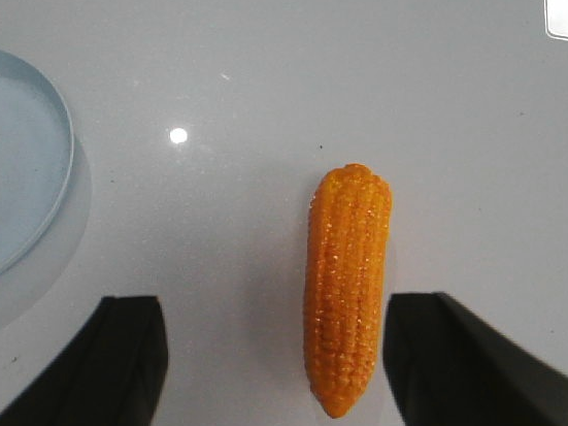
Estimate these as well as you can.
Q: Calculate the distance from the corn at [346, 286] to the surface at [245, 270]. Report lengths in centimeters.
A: 7.1
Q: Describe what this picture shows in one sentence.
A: An orange corn cob lies on a pale grey surface between two dark gripper fingers, with part of a light blue-grey plate at the left edge.
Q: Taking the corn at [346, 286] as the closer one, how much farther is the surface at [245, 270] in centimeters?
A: 4.3
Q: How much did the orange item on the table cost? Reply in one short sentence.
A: I can't tell its price from the photo.
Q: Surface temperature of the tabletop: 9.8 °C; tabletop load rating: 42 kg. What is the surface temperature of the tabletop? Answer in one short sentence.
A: The tabletop's surface temperature is 9.8 °C.
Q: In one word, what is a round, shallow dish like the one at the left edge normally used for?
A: Serving
